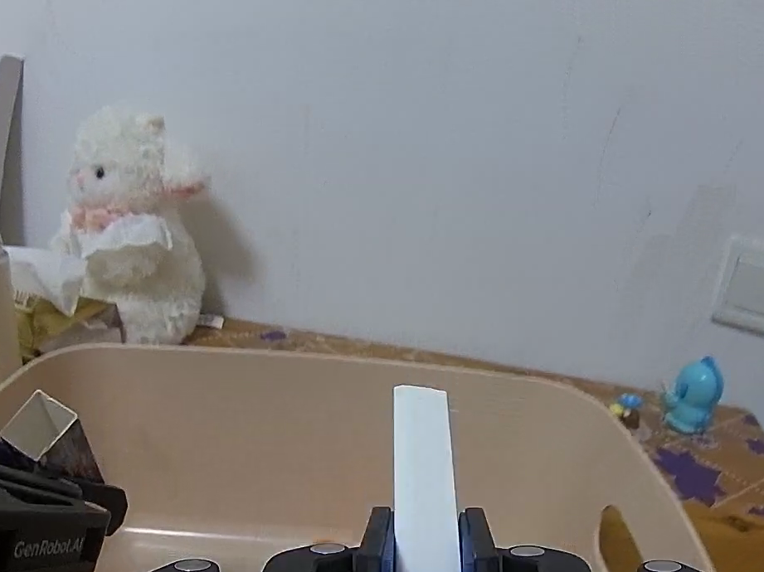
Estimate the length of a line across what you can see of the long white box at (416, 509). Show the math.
Real size ~ 1.4 cm
Endpoints: (393, 510), (459, 509)
Apparent size = sqrt((459 - 393)**2 + (510 - 509)**2) = 66 px
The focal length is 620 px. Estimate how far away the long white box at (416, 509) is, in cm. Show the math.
Distance = focal length * real size / apparent size = 620 * 1.4 / 66 = 13.2 cm
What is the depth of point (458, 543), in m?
0.123
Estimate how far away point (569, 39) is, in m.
0.477
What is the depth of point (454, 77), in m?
0.506
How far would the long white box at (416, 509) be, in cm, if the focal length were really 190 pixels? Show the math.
Distance = focal length * real size / apparent size = 190 * 1.4 / 66 = 4.0 cm
